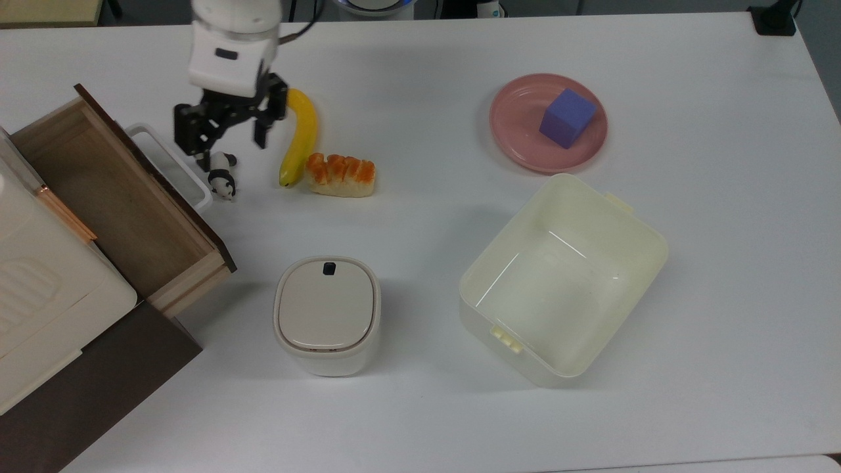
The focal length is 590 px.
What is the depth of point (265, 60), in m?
0.608
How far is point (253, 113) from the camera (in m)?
0.706
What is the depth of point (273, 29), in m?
0.597
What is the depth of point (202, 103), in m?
0.667
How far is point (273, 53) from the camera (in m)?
0.627
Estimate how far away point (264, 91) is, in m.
0.669
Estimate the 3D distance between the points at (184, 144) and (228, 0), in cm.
19.3
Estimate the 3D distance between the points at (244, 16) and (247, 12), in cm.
0.6
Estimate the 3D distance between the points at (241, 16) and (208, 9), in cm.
3.2
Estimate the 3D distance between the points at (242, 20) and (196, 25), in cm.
4.9
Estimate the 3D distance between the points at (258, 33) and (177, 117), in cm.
15.3
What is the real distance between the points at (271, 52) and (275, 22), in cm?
3.0
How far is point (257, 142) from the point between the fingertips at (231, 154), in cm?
4.0
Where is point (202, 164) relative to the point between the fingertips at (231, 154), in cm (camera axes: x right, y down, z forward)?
-2.4, 1.8, -3.8
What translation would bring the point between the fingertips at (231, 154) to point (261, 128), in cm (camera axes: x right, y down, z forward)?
4.0, -3.3, -0.3
